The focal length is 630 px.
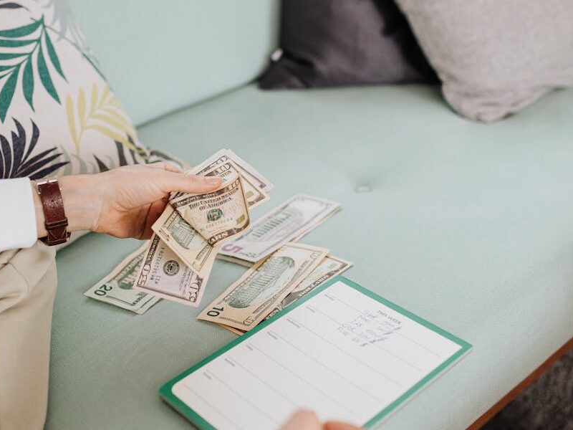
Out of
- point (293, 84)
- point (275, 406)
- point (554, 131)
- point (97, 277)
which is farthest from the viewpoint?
point (293, 84)

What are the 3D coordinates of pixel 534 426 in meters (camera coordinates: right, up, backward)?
(0.56, -0.48, -1.42)

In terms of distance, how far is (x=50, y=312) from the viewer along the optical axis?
973 mm

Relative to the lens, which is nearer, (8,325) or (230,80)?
(8,325)

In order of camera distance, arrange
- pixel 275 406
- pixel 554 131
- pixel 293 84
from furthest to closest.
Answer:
pixel 293 84 → pixel 554 131 → pixel 275 406

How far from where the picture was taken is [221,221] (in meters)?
1.08

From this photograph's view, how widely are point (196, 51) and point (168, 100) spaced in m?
0.15

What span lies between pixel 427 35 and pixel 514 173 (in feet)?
1.55

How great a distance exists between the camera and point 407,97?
1.72 metres

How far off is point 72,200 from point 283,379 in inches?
17.4

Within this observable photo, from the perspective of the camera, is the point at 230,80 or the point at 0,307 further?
the point at 230,80

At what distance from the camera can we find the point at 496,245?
1144mm

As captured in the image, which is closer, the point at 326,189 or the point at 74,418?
the point at 74,418

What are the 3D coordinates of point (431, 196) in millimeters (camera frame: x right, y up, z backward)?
(299, 39, -1296)

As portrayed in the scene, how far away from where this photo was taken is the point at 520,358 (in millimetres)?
997

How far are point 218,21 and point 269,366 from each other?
3.65 feet

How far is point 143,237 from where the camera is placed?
1.14 meters

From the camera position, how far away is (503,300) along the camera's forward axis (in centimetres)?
103

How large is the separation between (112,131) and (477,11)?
930 mm

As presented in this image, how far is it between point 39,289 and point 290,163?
2.23ft

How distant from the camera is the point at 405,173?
1.38 metres

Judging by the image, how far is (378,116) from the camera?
164 cm

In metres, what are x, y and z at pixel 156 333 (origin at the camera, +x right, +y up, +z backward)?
(-0.21, -0.19, -1.01)
